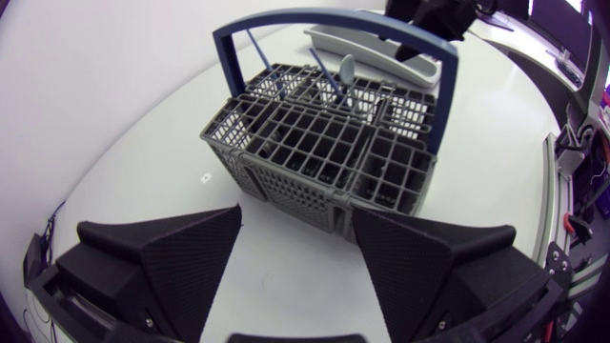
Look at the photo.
**Farther one, point (446, 80) or the basket at (296, 194)?
[A] the basket at (296, 194)
[B] point (446, 80)**
A

**What's the distance from my viewpoint to point (331, 252)?
[A] 45.0 centimeters
[B] 23.3 centimeters**
B

**how far away is point (252, 237) from the camera in this shot
[A] 52.1 centimeters
[B] 26.0 centimeters**
B

